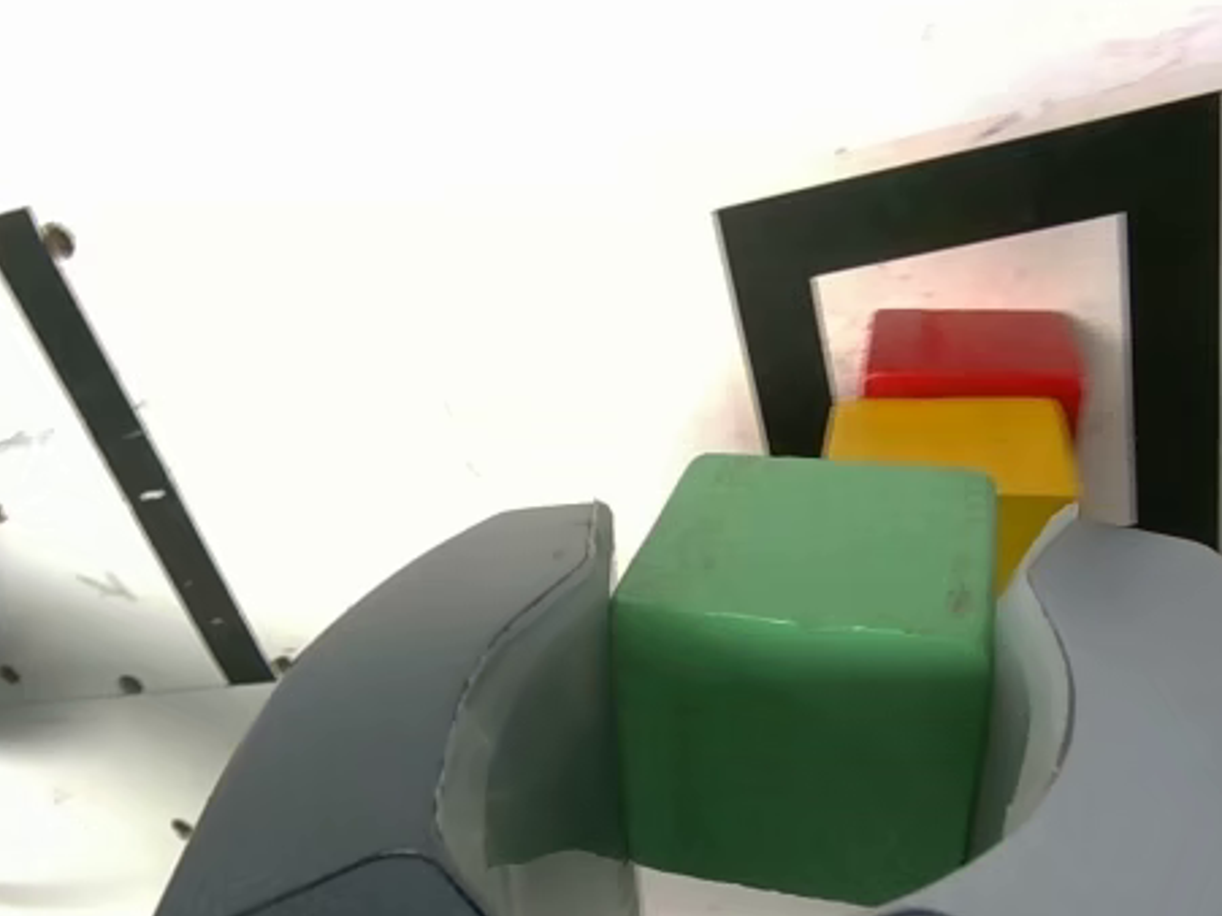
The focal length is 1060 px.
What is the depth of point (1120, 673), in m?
0.079
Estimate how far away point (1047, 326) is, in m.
0.212
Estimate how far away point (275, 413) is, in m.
0.282
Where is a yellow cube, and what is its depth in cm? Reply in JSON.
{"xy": [960, 445], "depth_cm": 18.3}
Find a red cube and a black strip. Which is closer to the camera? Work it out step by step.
Red cube: pixel (976, 348), depth ≈ 20.7 cm
Black strip: pixel (117, 434), depth ≈ 29.9 cm
Compare the depths: 20.7 < 29.9
Closer to the camera: red cube
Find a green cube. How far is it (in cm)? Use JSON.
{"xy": [814, 673], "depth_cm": 10.5}
